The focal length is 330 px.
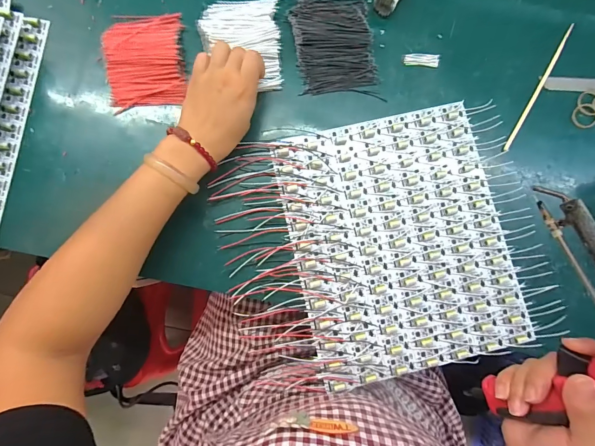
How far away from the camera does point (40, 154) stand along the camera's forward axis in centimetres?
38.7

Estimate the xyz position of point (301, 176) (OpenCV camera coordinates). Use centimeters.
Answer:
(0.5, -5.4, 39.1)

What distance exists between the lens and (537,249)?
384 mm

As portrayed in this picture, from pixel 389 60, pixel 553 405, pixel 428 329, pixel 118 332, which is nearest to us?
pixel 553 405

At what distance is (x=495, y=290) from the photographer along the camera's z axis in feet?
1.255

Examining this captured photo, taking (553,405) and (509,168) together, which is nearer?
(553,405)

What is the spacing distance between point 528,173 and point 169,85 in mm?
443

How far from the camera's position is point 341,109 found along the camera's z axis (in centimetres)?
40.8

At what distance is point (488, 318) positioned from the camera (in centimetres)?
37.6

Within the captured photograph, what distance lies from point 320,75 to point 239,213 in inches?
7.72

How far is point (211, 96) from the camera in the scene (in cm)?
34.1

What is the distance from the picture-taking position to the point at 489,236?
0.390 meters

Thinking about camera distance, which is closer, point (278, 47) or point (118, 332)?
point (278, 47)

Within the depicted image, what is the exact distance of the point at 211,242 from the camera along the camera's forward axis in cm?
37.8

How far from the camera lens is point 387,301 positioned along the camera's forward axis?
0.375 m

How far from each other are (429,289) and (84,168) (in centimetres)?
42.1

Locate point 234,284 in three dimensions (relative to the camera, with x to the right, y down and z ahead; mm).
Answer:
(-70, 69, 372)

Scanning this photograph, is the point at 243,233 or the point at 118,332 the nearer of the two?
the point at 243,233

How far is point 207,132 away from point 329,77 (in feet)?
0.563

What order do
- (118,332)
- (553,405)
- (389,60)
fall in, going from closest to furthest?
1. (553,405)
2. (389,60)
3. (118,332)

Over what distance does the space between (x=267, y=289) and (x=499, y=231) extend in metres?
0.278

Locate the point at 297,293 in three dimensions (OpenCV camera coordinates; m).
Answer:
(0.000, 0.079, 0.375)

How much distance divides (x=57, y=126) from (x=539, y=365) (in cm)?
55.7
